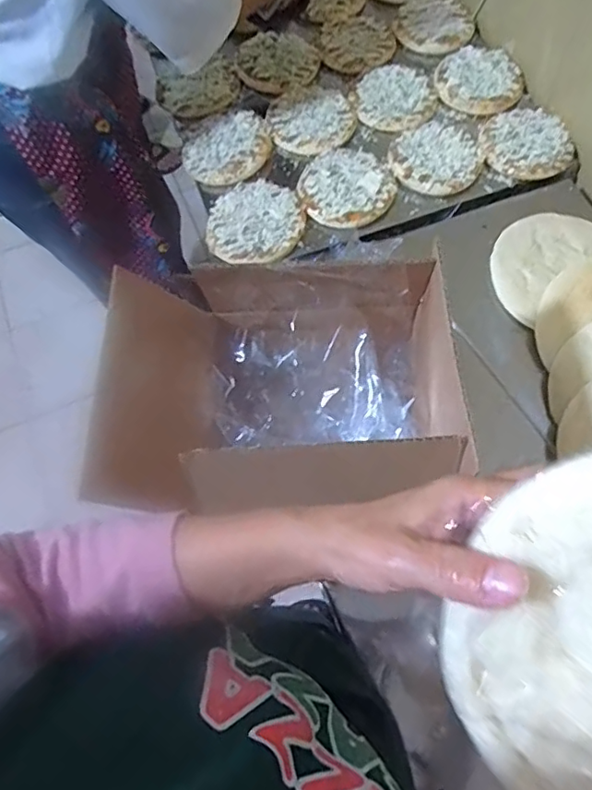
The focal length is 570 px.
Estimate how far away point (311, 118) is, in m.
0.945
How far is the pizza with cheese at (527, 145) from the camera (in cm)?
92.2
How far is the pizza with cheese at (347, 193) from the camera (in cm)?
87.8
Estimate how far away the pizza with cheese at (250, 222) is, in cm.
85.6
